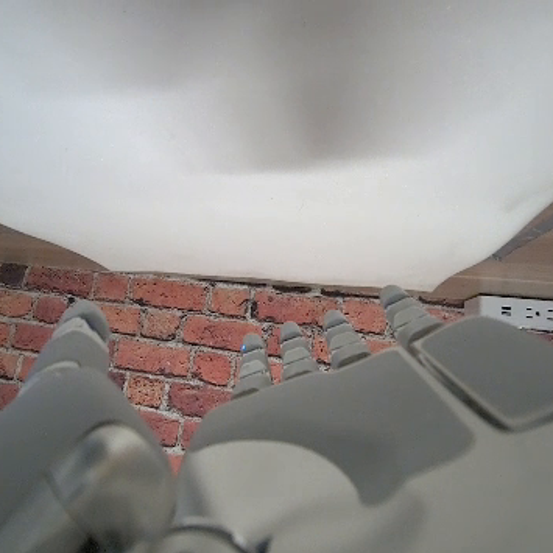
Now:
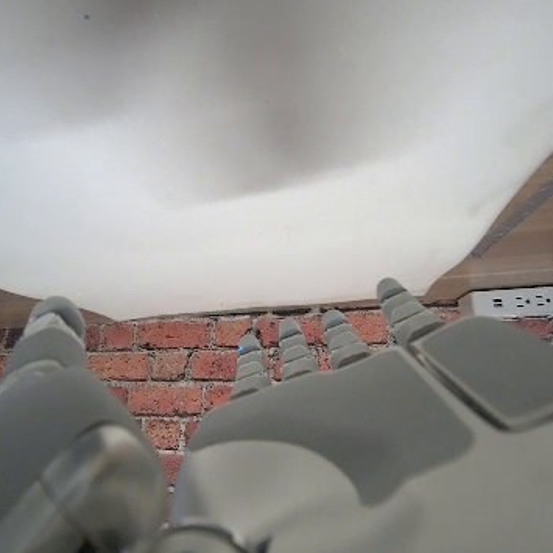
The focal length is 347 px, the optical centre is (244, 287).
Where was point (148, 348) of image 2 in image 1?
[141, 303]
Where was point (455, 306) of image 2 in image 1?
[461, 307]
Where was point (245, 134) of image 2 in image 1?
[270, 69]
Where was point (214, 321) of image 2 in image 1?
[211, 286]
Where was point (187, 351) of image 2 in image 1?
[181, 312]
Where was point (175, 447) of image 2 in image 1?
[157, 405]
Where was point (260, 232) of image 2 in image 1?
[272, 196]
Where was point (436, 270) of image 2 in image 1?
[453, 265]
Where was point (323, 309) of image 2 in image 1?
[324, 291]
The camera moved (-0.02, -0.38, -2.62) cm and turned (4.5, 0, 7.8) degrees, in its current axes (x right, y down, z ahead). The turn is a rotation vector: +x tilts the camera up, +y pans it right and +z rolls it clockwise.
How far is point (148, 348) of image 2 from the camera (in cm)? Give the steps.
Same point in image 1: (141, 303)
Lens distortion: small, but non-square pixels can throw off triangulation
Depth: about 83.3 cm
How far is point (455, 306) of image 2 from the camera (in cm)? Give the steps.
Same point in image 1: (461, 307)
Lens distortion: small
With the camera's turn undone = (461, 307) rotated by (-4.5, 0, -7.8) degrees = (464, 305)
Shift in x = 464 - 455 = 9 px, too small to triangulate
Depth: about 70.3 cm
